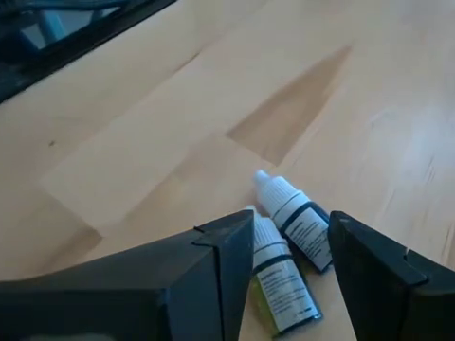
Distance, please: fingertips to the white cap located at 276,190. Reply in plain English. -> The distance from the fingertips to the white cap located at 276,190 is 15 mm.
